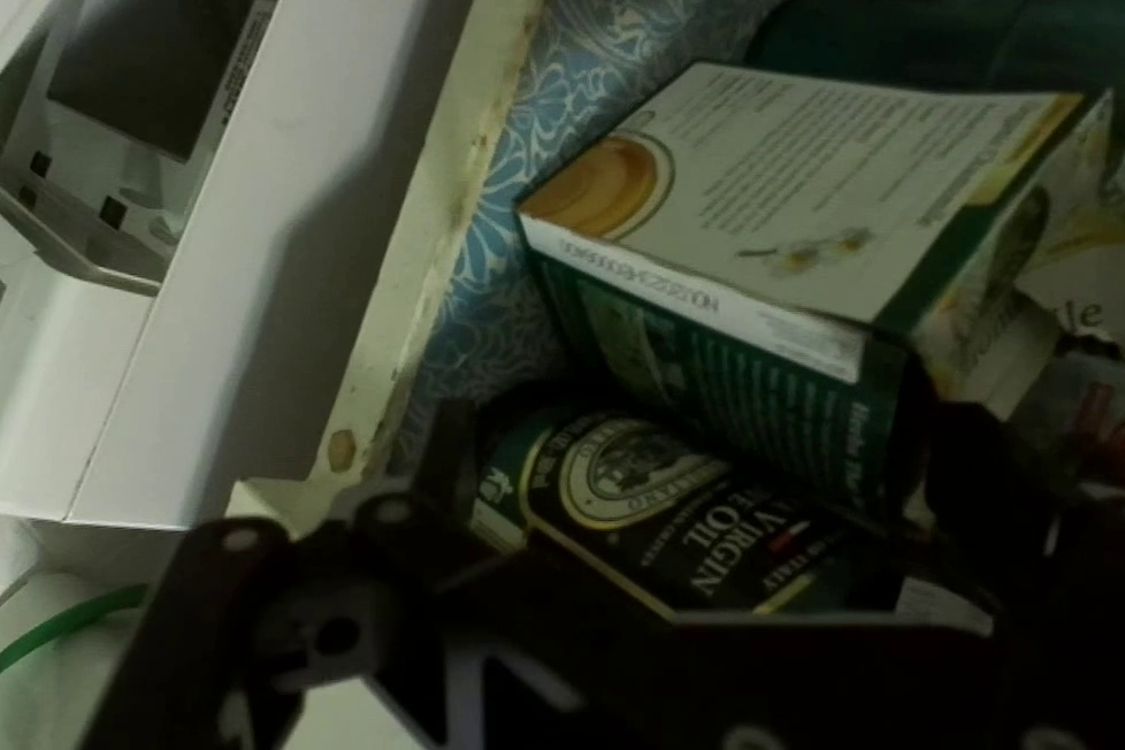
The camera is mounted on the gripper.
Query: Does a 6 cm opening suffice to grasp the box seen at 781,239 across its width? True or false?
Result: False.
Query: Camera-to-box seen at 781,239 range (centimetres)? Just the number.
Result: 17.5
